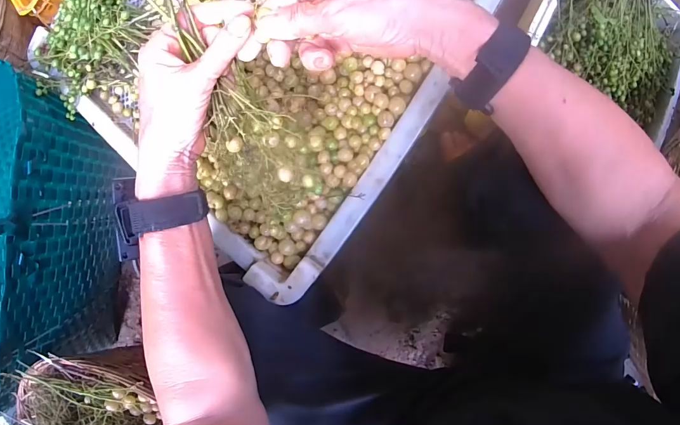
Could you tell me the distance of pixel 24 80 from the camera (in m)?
0.379

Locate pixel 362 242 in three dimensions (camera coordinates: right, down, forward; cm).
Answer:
(4.3, 5.6, 73.8)

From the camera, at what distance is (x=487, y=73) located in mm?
215

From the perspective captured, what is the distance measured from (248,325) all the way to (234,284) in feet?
0.146

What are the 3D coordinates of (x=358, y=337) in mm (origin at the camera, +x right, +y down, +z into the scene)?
(40, 252, 755)

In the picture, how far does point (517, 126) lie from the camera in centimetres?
23.5

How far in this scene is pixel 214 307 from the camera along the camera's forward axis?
10.76 inches

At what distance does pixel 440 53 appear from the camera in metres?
0.228

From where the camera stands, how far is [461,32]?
21.0 centimetres

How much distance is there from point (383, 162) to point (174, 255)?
0.710 feet

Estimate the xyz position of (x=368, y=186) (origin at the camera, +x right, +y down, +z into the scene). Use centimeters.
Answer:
(2.8, -2.5, 38.5)

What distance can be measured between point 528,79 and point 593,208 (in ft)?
0.315

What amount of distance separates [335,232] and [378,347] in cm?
43.8

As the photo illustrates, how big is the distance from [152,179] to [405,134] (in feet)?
0.779

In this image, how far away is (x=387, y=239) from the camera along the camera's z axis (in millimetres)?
727

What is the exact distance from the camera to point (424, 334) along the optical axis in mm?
727

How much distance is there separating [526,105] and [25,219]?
1.869 ft

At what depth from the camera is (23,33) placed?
605mm
